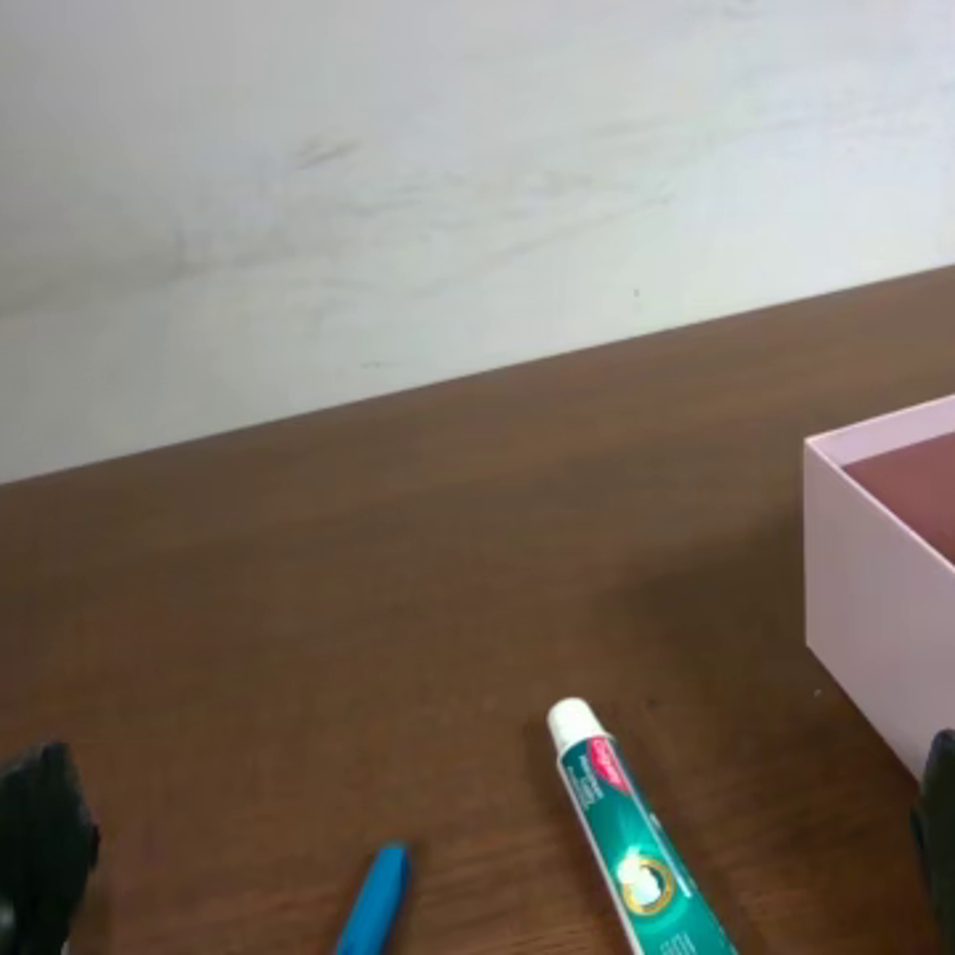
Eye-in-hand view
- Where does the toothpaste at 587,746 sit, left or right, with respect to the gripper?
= right
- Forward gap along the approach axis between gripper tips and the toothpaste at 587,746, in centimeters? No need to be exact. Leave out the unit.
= 15
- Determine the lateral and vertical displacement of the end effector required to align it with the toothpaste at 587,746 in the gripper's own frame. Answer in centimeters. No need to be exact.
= right: 3, down: 13
